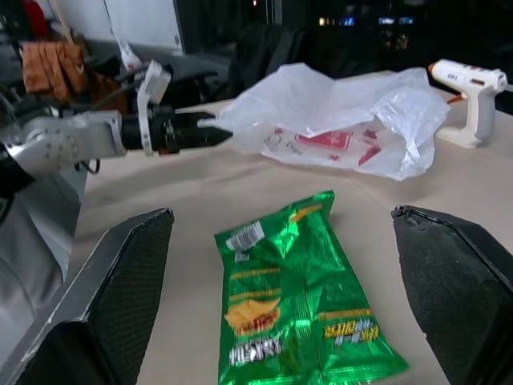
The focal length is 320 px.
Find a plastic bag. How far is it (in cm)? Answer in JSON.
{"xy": [361, 120], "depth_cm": 39.0}
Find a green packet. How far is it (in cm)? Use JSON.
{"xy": [300, 324], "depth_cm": 23.2}
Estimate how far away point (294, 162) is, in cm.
47.0
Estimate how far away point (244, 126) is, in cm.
45.8
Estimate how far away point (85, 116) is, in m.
0.405
